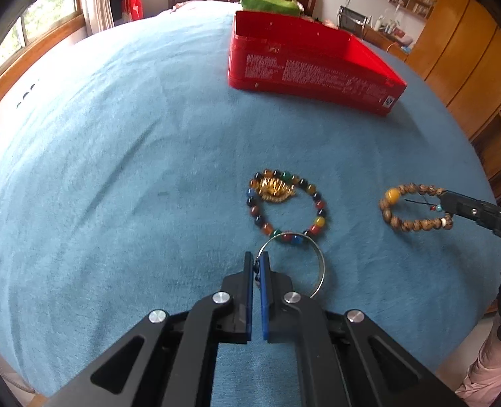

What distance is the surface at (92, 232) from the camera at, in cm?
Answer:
Roughly 12.4 cm
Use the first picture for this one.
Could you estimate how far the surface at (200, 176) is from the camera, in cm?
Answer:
Roughly 15.6 cm
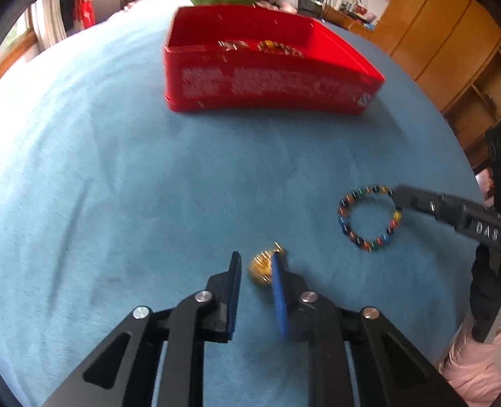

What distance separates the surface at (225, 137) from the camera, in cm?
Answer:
Roughly 17.2 cm
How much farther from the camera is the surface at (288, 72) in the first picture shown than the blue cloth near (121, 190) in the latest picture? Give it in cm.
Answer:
5.9 cm
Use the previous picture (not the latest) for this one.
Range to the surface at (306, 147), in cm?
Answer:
Roughly 18.5 cm
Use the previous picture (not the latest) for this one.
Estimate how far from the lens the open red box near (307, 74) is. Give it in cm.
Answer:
Roughly 19.5 cm
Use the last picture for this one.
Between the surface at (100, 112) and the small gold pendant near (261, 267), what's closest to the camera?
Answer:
The small gold pendant near (261, 267)
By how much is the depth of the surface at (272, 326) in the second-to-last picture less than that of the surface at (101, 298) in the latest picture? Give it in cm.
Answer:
3.6 cm
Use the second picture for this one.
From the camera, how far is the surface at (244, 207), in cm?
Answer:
Roughly 14.9 cm
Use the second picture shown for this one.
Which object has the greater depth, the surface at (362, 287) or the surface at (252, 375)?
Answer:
The surface at (362, 287)
